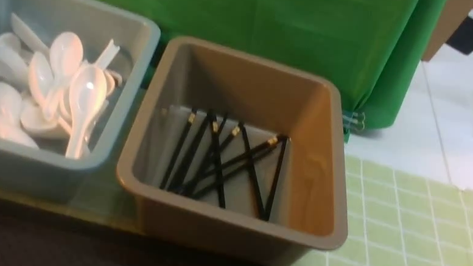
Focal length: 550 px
Question: In the real world, how wide is the brown bin?
[a] 23.2 cm
[b] 15.8 cm
Answer: a

Question: distance from camera to the brown bin?
[a] 36.4 cm
[b] 51.5 cm
Answer: b

